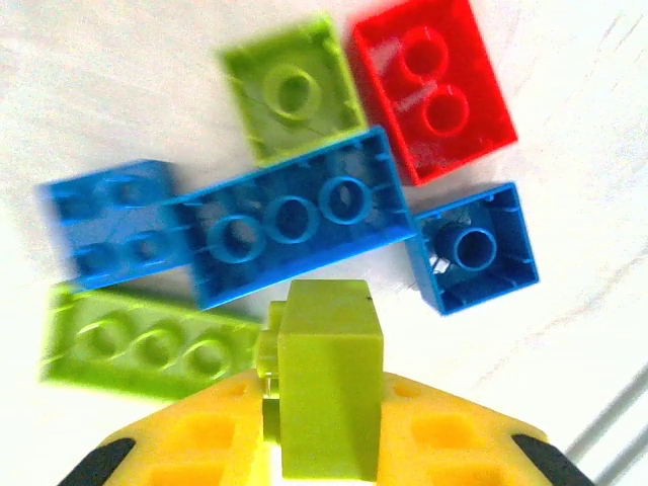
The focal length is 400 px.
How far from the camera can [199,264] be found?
11.2 centimetres

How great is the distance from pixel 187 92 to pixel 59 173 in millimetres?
49

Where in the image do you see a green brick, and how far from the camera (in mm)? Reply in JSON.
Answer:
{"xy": [329, 375], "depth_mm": 69}

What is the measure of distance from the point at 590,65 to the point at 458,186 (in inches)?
2.33

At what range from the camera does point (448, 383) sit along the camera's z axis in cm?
14.4

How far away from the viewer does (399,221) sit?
11.4 centimetres

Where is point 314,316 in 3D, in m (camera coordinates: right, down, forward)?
(-0.001, 0.014, 0.076)

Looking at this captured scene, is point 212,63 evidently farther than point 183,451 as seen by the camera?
Yes

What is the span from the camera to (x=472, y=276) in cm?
12.9

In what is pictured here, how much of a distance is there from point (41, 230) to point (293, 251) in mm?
84

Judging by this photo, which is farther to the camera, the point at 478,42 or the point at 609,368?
the point at 609,368

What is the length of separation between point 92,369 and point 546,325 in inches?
6.11

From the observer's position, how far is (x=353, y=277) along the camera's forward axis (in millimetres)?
136

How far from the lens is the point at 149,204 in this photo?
0.109 m

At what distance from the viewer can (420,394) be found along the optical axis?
0.255 feet

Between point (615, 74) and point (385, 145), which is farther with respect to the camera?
point (615, 74)

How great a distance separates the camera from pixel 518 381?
0.146 metres

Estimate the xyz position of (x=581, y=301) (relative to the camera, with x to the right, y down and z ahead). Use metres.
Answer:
(0.096, 0.021, 0.143)
